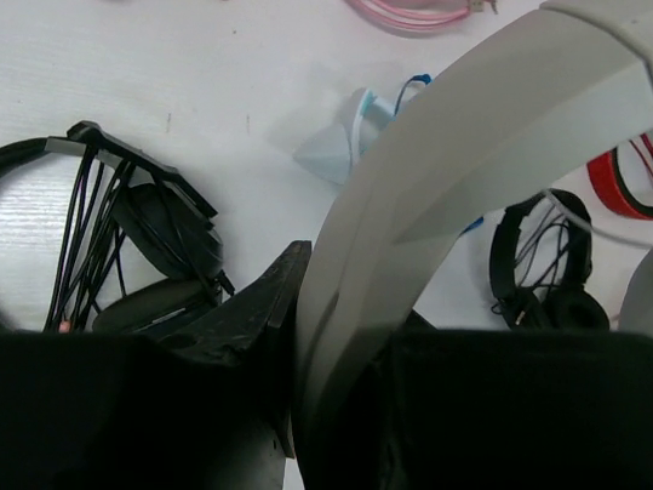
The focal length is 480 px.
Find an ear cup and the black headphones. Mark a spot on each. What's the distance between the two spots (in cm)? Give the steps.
Ear cup: pixel (138, 211), depth ≈ 31.7 cm
Black headphones: pixel (567, 307), depth ≈ 49.4 cm
Difference in the image plane ≈ 38.4 cm
Depth difference = 49.4 − 31.7 = 17.7 cm
Straight-line distance = √(difference in the image plane² + depth difference²) = √(38.4² + 17.7²) = 42.3 cm
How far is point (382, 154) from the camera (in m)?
0.085
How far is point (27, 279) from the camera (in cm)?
34.6
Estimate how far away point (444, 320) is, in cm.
48.1
